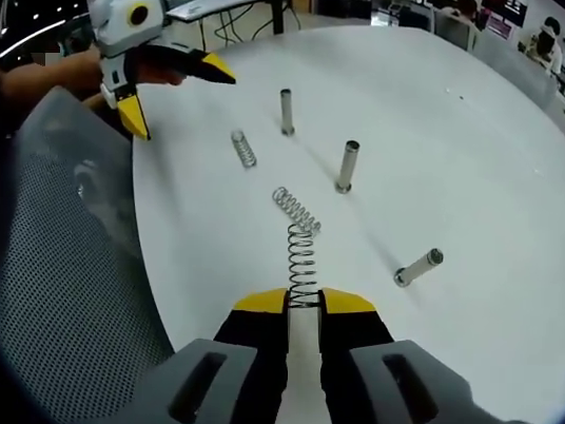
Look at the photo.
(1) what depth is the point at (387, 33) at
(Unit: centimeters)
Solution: 52.8 cm.
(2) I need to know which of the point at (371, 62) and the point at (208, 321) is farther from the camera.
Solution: The point at (371, 62).
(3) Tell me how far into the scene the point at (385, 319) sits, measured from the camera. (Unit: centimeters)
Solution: 14.9 cm.
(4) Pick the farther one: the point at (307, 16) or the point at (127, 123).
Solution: The point at (307, 16).
